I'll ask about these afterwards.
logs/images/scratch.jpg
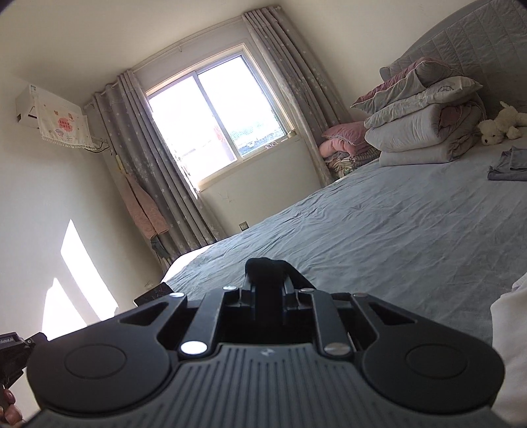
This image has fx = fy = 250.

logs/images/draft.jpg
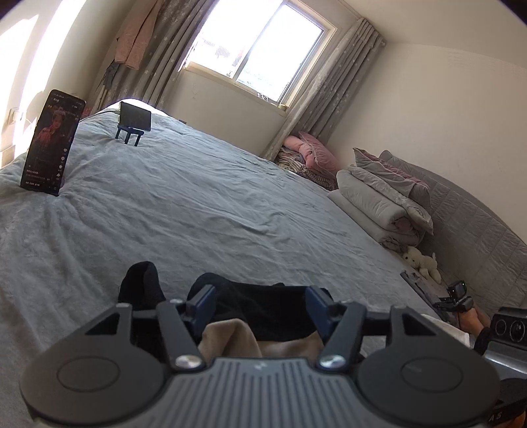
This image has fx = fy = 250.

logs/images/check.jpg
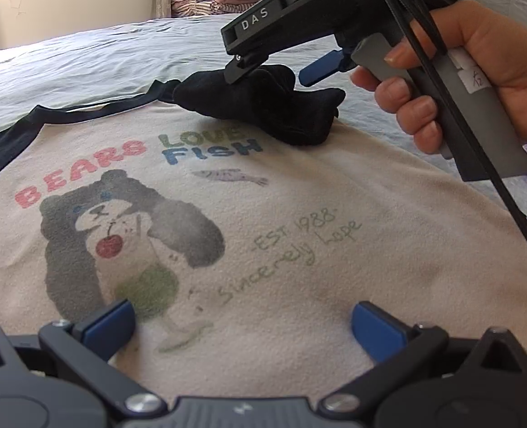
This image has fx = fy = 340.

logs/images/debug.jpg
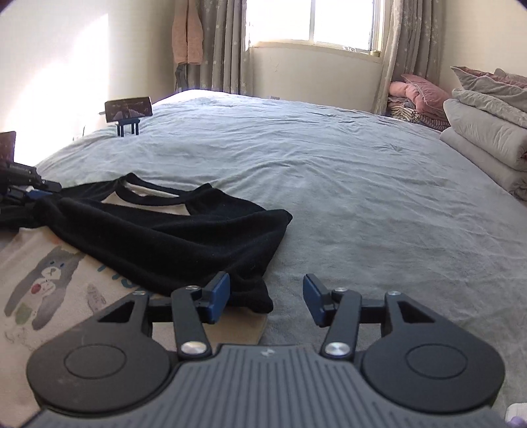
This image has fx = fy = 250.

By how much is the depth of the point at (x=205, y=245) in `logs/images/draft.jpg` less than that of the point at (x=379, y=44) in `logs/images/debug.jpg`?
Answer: 1.35 m
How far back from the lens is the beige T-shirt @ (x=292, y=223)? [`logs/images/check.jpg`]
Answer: about 0.19 m
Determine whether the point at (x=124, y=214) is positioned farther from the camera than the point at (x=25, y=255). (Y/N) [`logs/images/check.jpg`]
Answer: Y
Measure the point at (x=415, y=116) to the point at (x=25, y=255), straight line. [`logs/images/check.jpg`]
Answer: about 0.23 m
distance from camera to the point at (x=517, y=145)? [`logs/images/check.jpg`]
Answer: about 0.13 m
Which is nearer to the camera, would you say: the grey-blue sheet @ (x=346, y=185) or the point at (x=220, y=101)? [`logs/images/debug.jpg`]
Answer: the grey-blue sheet @ (x=346, y=185)
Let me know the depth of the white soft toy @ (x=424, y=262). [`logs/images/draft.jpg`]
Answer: about 1.24 m
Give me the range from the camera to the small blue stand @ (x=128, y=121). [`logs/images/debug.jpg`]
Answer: about 0.64 m
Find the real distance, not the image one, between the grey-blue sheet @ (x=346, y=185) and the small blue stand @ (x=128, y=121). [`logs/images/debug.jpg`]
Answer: about 0.66 m
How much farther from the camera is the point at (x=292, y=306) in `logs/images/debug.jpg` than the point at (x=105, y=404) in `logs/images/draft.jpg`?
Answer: 0.17 m
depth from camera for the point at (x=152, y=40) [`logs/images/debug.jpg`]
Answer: about 1.61 m
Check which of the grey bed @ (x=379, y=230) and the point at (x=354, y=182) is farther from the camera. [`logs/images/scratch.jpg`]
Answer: the point at (x=354, y=182)
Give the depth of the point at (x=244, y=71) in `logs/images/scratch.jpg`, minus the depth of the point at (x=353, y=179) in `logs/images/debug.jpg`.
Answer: 2.15 m
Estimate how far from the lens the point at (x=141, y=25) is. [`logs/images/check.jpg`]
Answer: about 1.16 m
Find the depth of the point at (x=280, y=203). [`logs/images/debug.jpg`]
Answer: about 0.35 m
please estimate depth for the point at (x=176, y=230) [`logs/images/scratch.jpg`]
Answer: about 2.48 m
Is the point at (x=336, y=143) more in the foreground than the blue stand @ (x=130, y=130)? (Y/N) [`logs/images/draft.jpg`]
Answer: N
